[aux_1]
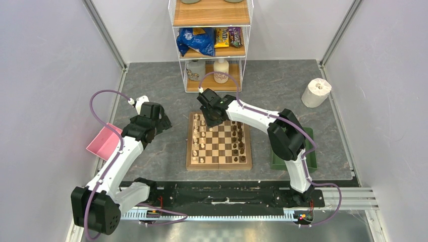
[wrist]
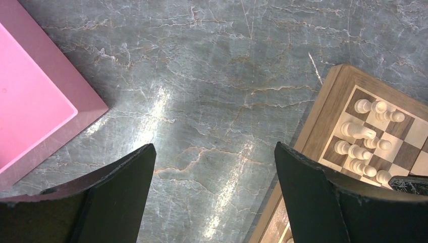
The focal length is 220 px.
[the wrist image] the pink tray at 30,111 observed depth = 24 centimetres
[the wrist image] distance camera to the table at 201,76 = 26 centimetres
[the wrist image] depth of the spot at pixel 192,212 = 28 centimetres
